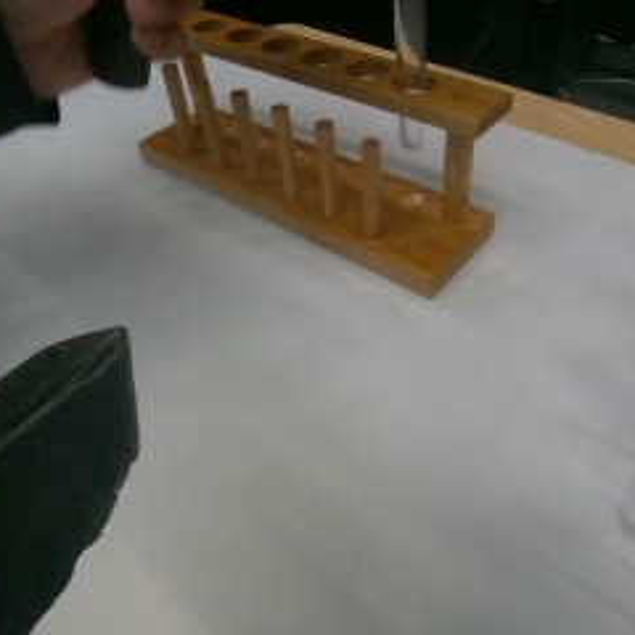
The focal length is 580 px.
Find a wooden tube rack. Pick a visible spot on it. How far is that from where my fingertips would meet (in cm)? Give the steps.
Where the fingertips would meet: at (401, 361), depth ≈ 11.2 cm
Wooden tube rack: at (408, 231), depth ≈ 31.6 cm
Ahead = object depth - fingertip depth = 31.6 - 11.2 = 20.4 cm
Right of the fingertips ≈ 2.1 cm
Down from the fingertips ≈ -5.6 cm
Straight-line distance = sqrt(ahead^2 + right^2 + down^2) = sqrt(20.4^2 + 2.1^2 + (-5.6)^2) = 21.3 cm
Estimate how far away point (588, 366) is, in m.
0.266
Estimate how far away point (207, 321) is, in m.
0.295
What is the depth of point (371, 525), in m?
0.218
